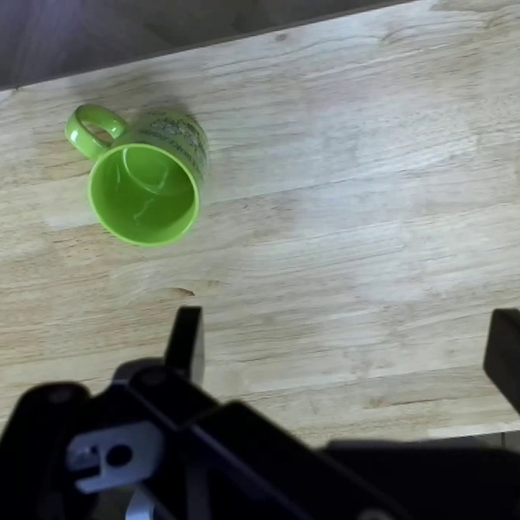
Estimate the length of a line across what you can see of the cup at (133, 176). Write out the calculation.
Real size ≈ 10.1 cm
Edge pixels: (130, 242), (137, 118)
Size in the image = √((137 − 130)² + (242 − 118)²) = 124 px
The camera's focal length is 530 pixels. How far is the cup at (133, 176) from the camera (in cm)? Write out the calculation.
Depth = focal length × real size / size in the image = 530 × 10.1 / 124 = 43.2 cm
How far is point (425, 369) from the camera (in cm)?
61.4
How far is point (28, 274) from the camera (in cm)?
56.0
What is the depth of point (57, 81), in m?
0.455
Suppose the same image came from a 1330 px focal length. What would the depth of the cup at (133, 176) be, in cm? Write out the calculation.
Depth = focal length × real size / size in the image = 1330 × 10.1 / 124 = 108.3 cm
